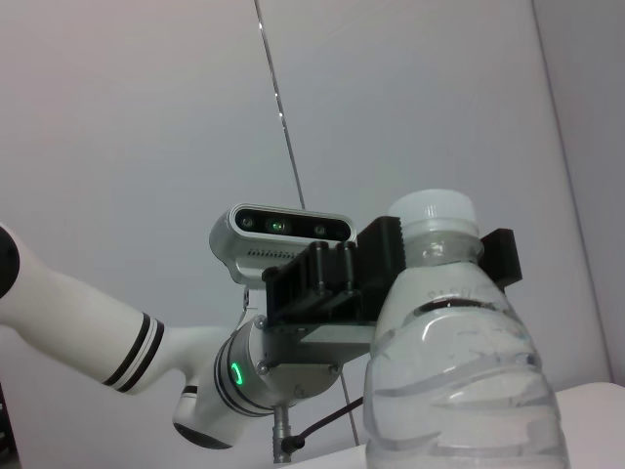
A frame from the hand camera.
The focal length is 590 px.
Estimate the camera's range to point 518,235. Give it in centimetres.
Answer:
80 cm
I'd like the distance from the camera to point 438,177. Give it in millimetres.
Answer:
781 mm
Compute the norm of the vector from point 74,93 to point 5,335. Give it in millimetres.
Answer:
297 mm
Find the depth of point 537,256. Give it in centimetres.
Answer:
80 cm
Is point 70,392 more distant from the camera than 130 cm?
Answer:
no
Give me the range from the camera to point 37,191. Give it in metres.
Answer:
0.70 m
